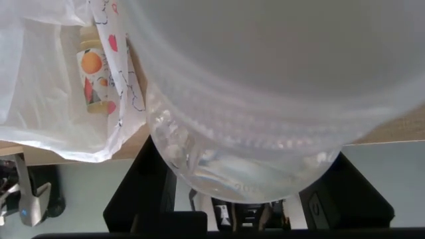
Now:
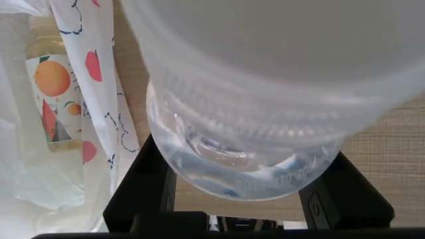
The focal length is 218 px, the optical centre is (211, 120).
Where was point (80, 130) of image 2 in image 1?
[106, 95]
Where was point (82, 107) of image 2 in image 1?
[108, 81]
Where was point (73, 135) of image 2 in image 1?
[102, 98]
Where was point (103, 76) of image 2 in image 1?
[118, 49]
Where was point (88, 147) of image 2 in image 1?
[111, 105]
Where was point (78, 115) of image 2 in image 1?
[106, 86]
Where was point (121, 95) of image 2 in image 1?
[132, 73]
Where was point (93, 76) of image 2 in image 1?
[113, 48]
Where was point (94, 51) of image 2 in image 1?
[113, 35]
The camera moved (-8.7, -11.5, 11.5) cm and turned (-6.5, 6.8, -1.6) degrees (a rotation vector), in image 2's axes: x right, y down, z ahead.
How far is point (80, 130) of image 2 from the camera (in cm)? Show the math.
Same point in image 1: (106, 95)
Lens distortion: small
With the camera's turn undone = (106, 95) rotated by (6.5, -6.8, 1.6) degrees = (70, 63)
Disparity in y = 63 − 130 = -67 px
Pixels from centre = 63 − 120 = -57 px
Depth = (focal length × move down − pixels from centre × move ahead) ÷ disparity = (218 × (-11.5) − (-57) × 11.5) ÷ (-67) = (-2507 − (-655.5)) ÷ (-67) = -1851.5 ÷ (-67) = 27.6 cm
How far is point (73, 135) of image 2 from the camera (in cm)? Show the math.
Same point in image 1: (102, 98)
Lens distortion: small
With the camera's turn undone = (102, 98) rotated by (6.5, -6.8, 1.6) degrees = (66, 66)
Disparity in y = 66 − 135 = -69 px
Pixels from centre = 66 − 120 = -54 px
Depth = (focal length × move down − pixels from centre × move ahead) ÷ disparity = (218 × (-11.5) − (-54) × 11.5) ÷ (-69) = (-2507 − (-621)) ÷ (-69) = -1886 ÷ (-69) = 27.3 cm
